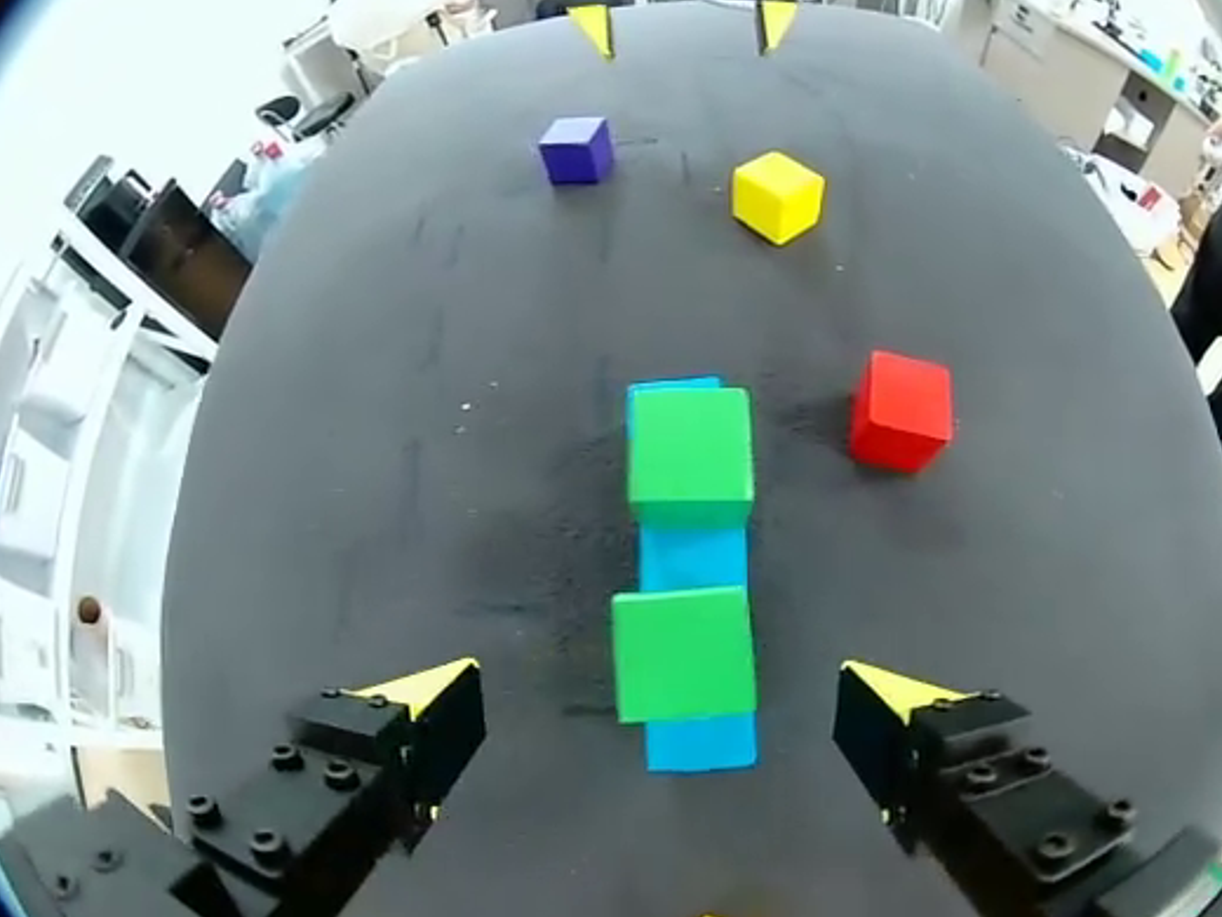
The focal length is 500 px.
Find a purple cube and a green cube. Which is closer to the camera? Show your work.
Purple cube: pixel (579, 142), depth ≈ 21.4 cm
Green cube: pixel (685, 647), depth ≈ 10.7 cm
Comparison: 10.7 < 21.4
Closer: green cube
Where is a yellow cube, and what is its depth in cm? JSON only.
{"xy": [779, 193], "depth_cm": 18.7}
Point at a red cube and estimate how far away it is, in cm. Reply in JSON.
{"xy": [903, 405], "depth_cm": 15.0}
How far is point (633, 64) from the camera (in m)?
0.298
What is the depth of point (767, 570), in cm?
16.8
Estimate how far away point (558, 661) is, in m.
0.165
